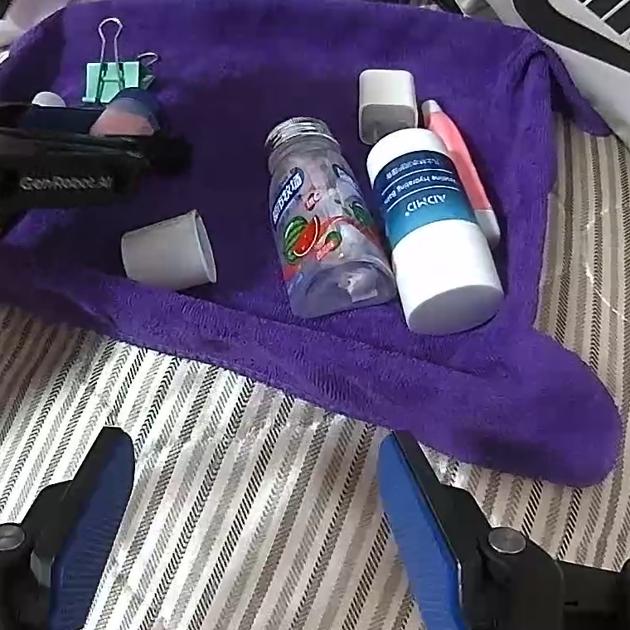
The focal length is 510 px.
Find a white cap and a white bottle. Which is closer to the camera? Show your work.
White cap: pixel (170, 255), depth ≈ 18.8 cm
White bottle: pixel (446, 273), depth ≈ 15.3 cm
Compare the depths: 15.3 < 18.8
Closer: white bottle
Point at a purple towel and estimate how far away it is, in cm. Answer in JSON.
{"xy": [496, 394], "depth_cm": 13.1}
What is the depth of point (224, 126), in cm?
25.5
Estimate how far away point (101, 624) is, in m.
0.152
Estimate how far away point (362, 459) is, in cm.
16.7
